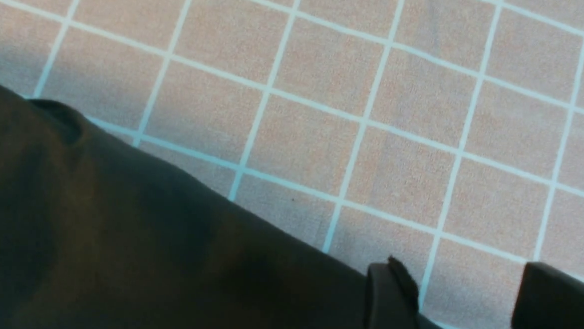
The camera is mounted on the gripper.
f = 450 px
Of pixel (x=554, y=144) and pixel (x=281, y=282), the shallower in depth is pixel (x=281, y=282).
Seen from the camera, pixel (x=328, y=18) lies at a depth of 21 cm.
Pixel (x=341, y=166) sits 20 cm from the camera.
